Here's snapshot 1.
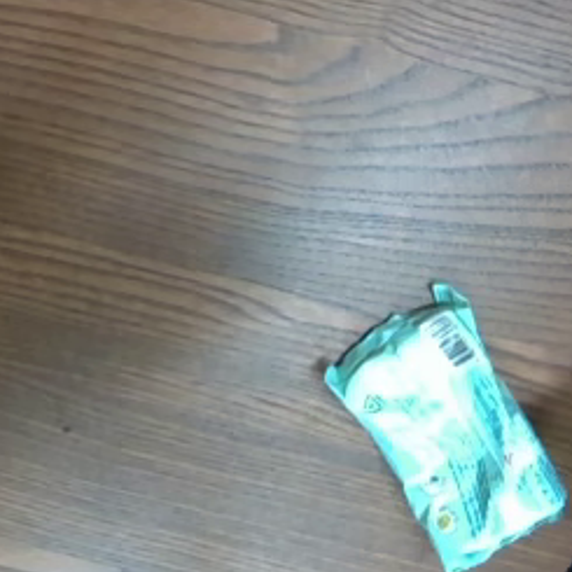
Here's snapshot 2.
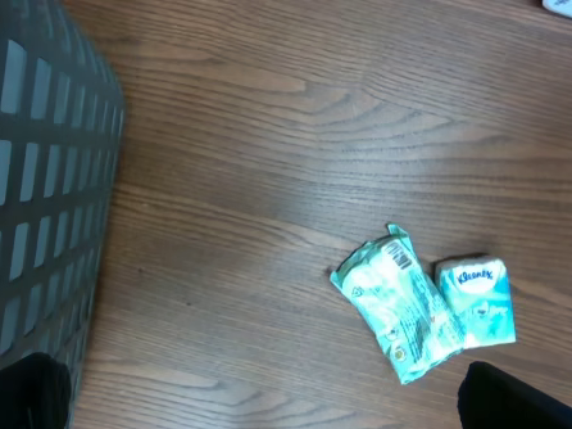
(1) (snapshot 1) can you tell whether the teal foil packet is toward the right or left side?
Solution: right
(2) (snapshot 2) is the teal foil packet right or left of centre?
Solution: right
